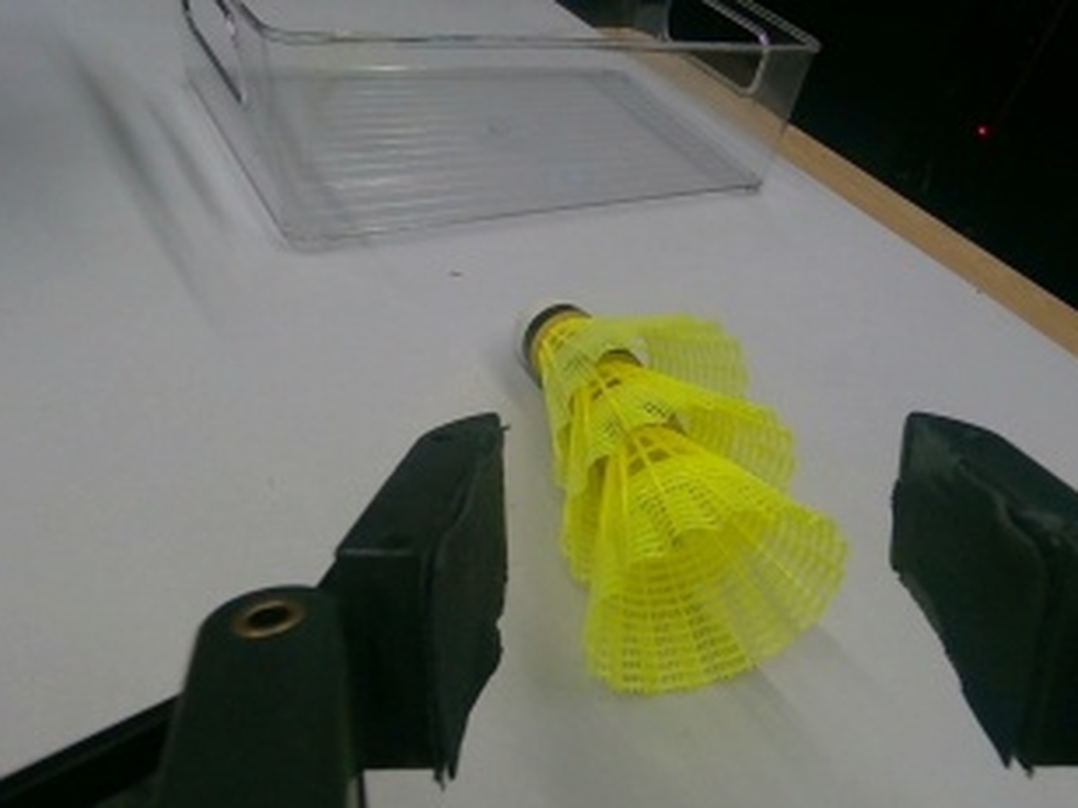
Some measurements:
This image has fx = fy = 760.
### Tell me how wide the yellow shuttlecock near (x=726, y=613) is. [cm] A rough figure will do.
around 6 cm

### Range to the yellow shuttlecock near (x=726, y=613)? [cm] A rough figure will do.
around 20 cm

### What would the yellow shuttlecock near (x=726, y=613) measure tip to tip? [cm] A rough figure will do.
around 10 cm

